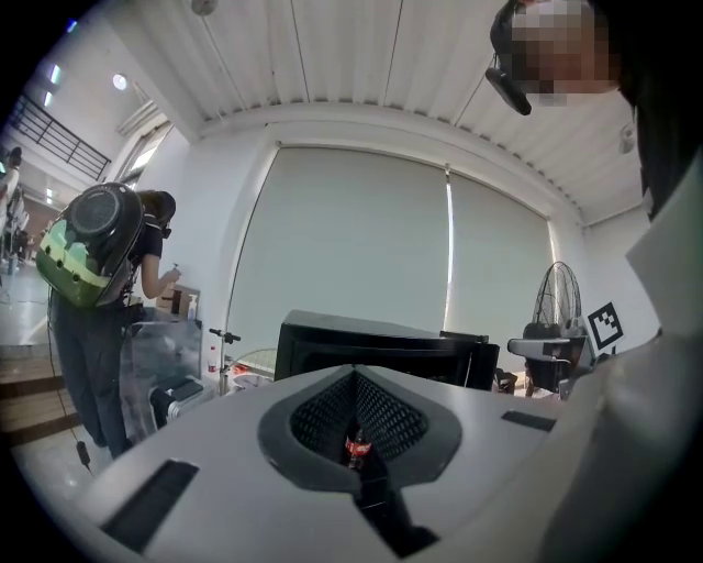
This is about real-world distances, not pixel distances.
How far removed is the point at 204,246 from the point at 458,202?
2297 mm

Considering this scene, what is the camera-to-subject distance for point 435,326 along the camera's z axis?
122.7 centimetres

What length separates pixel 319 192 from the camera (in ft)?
4.43

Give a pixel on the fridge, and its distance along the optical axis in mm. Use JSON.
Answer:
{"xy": [374, 351], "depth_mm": 231}

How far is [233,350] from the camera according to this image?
1184mm

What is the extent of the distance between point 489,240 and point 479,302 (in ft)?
2.12

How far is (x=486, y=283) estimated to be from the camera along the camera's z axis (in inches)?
50.35

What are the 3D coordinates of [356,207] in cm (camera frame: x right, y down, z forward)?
(3.8, -63.7, 133.6)

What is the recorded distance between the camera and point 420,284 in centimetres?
126.7

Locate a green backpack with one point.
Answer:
[93, 247]

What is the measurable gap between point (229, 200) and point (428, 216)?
1719 mm

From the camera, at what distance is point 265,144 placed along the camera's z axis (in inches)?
48.39

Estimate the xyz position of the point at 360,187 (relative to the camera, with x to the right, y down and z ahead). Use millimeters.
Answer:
(80, -848, 1363)

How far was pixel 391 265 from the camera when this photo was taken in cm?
128.1

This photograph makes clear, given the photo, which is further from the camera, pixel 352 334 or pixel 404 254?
pixel 404 254

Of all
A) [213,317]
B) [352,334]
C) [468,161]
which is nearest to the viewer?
[352,334]

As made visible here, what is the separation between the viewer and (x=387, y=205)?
1.34m

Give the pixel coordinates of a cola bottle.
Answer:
[359,450]

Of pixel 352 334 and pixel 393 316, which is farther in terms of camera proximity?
pixel 393 316

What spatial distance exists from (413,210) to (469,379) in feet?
4.56
